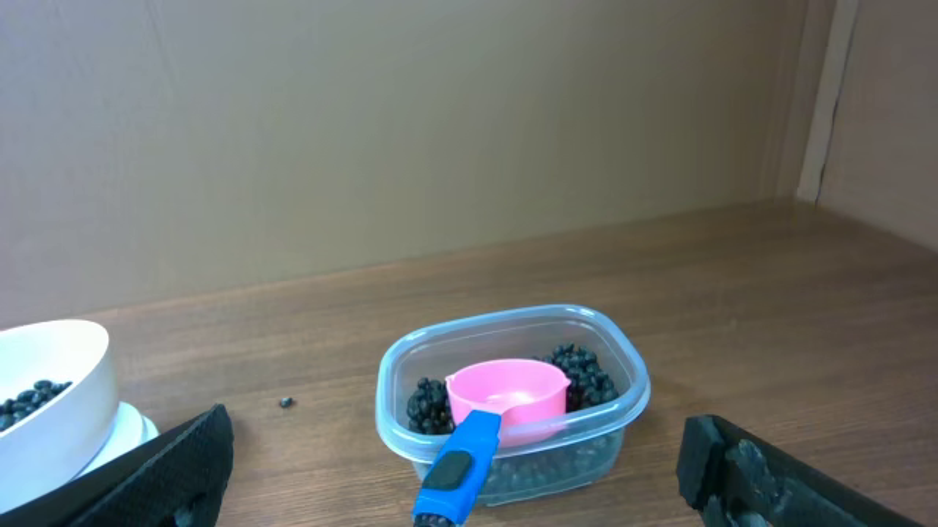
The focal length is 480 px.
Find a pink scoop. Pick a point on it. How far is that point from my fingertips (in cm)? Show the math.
Where the fingertips would meet: pixel (463, 436), depth ≈ 9.5 cm
Pink scoop: pixel (513, 388), depth ≈ 30.4 cm
Ahead = object depth - fingertip depth = 30.4 - 9.5 = 20.9 cm
Right of the fingertips ≈ 3.2 cm
Down from the fingertips ≈ 4.6 cm
Total distance = √(ahead² + right² + down²) = √(20.9² + 3.2² + 4.6²) = 21.6 cm
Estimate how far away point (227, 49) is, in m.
0.506
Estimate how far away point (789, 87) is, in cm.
60.3
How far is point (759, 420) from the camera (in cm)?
32.0
